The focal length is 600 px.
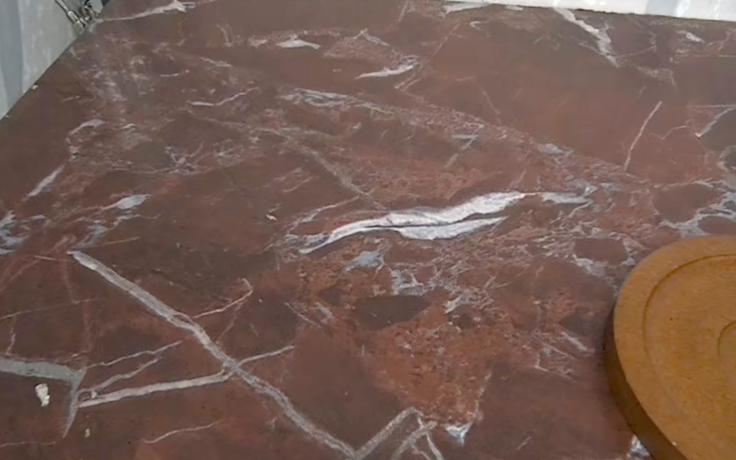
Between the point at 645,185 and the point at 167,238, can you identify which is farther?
the point at 645,185

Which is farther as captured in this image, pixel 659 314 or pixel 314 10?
pixel 314 10

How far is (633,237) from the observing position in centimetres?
24.6

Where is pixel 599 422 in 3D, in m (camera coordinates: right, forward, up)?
(0.074, 0.189, -0.058)

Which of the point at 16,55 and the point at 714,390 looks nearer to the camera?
the point at 714,390

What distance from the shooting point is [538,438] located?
18.5 centimetres

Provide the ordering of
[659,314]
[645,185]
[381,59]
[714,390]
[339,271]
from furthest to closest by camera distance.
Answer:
[381,59] > [645,185] > [339,271] > [659,314] > [714,390]

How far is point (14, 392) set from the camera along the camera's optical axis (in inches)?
7.77

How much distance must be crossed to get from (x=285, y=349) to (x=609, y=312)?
11.9 centimetres

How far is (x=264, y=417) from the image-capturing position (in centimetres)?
19.1

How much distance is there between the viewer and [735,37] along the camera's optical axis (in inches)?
13.98

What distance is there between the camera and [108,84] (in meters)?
0.327

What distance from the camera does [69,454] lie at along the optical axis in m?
0.182

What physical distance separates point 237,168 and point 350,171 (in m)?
0.051

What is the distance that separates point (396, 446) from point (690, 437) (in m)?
0.087

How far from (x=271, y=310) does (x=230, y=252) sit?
3.4 cm

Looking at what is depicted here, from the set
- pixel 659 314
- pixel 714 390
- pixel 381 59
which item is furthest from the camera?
pixel 381 59

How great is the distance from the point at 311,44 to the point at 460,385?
224 mm

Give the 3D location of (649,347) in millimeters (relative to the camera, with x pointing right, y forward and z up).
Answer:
(93, 198, -37)

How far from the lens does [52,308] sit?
0.222m

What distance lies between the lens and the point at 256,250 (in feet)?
0.794

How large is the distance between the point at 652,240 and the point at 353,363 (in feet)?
0.434

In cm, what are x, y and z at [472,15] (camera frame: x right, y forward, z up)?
(6.2, 37.5, 11.8)
